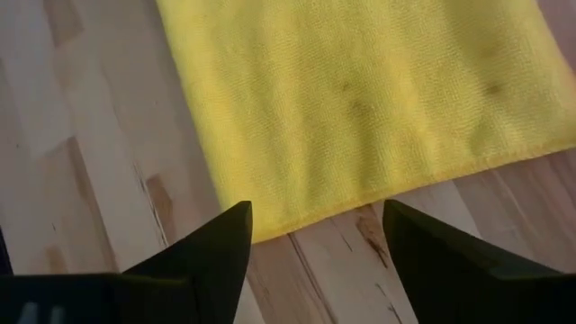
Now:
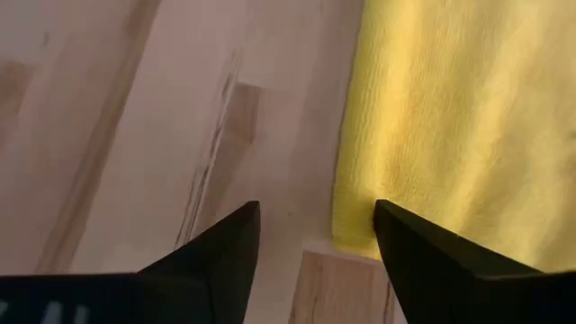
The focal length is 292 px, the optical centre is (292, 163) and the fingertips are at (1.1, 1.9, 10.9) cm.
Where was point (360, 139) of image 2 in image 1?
[217, 170]
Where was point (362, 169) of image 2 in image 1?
[228, 187]
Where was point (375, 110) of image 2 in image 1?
[214, 149]
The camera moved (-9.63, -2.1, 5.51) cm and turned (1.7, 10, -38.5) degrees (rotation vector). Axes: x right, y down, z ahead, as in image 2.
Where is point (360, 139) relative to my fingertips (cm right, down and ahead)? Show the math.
Match in image 1: (217, 170)
Lens distortion: small
With the camera's turn undone = (217, 170) rotated by (-1.7, -10, 38.5) degrees = (174, 110)
Shift in x = 174 − 360 = -186 px
Pixels from centre = 174 − 292 = -118 px
Depth = (focal length × move right − pixels from centre × move ahead) ÷ shift = (292 × (-9.63) − (-118) × 5.51) ÷ (-186) = (-2811.96 − (-650.18)) ÷ (-186) = -2161.78 ÷ (-186) = 11.6 cm
Right of the camera = (x − centre x) × depth ÷ focal length = (360 − 292) × 11.6 ÷ 292 = 2.7 cm
Down from the camera = (y − centre y) × depth ÷ focal length = (139 − 163) × 11.6 ÷ 292 = -1.0 cm
Offset = (right, down, depth) − fingertips = (2.7, -1.0, 11.6) − (1.1, 1.9, 10.9) = (1.6, -2.9, 0.7) cm
Between the fingers? no
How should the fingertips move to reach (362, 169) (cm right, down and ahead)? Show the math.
Match in image 1: (228, 187)
Lens distortion: small
With the camera's turn undone = (228, 187) rotated by (-1.7, -10, 38.5) degrees = (172, 132)
Shift in x = 172 − 362 = -190 px
Pixels from centre = 172 − 292 = -120 px
Depth = (focal length × move right − pixels from centre × move ahead) ÷ shift = (292 × (-9.63) − (-120) × 5.51) ÷ (-190) = (-2811.96 − (-661.2)) ÷ (-190) = -2150.76 ÷ (-190) = 11.3 cm
Right of the camera = (x − centre x) × depth ÷ focal length = (362 − 292) × 11.3 ÷ 292 = 2.7 cm
Down from the camera = (y − centre y) × depth ÷ focal length = (169 − 163) × 11.3 ÷ 292 = 0.2 cm
Offset = (right, down, depth) − fingertips = (2.7, 0.2, 11.3) − (1.1, 1.9, 10.9) = (1.6, -1.7, 0.4) cm
Between the fingers? maybe
